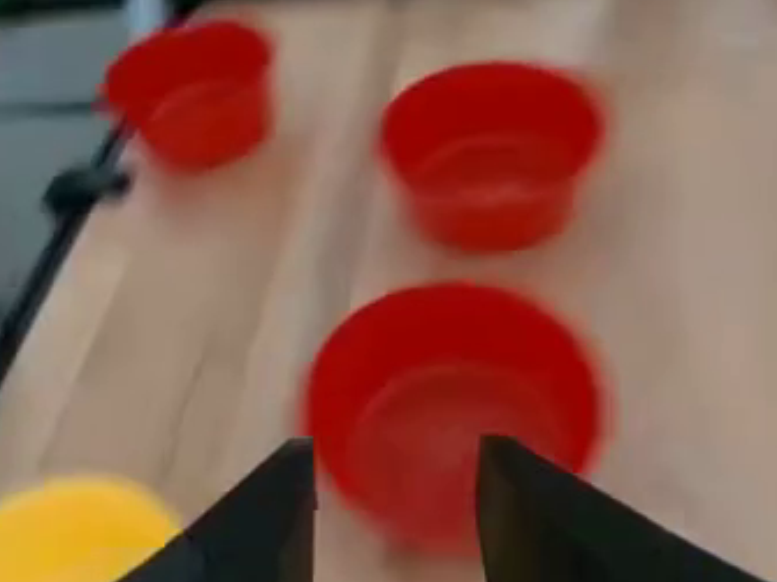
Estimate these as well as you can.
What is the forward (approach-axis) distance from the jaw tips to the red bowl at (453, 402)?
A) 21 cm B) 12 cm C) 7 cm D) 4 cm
A
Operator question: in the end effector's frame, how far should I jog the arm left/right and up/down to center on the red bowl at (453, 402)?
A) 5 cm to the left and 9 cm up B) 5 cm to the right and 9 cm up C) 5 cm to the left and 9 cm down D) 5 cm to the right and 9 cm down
D
